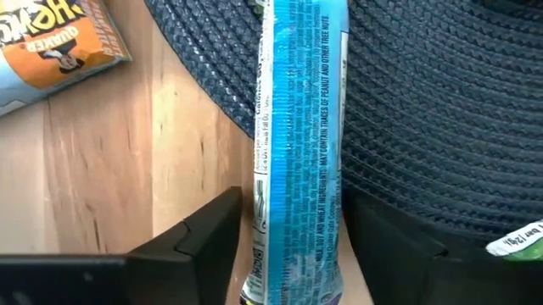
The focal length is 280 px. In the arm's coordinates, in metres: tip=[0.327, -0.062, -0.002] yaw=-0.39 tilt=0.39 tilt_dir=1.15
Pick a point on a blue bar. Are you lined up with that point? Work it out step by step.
Blue bar: pixel (297, 152)
Spot straight below the gripper: (298, 203)
Gap right in the picture ~ -0.004 m
Gap up in the picture ~ 0.019 m
Picture right, in the arm's axes = (cos(yaw), sin(yaw)) = (cos(-0.39), sin(-0.39)) = (0.925, -0.380)
Picture up, in the arm's axes = (-sin(yaw), cos(yaw)) = (0.380, 0.925)
Move = gap right * picture right + gap up * picture up = -0.004 * (0.925, -0.380) + 0.019 * (0.380, 0.925) = (0.004, 0.019) m
Target = tip + move = (0.327, -0.062) + (0.004, 0.019) = (0.331, -0.043) m
Length of the move = sqrt(0.004**2 + 0.019**2) = 0.019 m
Lined up (within 0.02 m)? 0.019 < 0.02, so yes
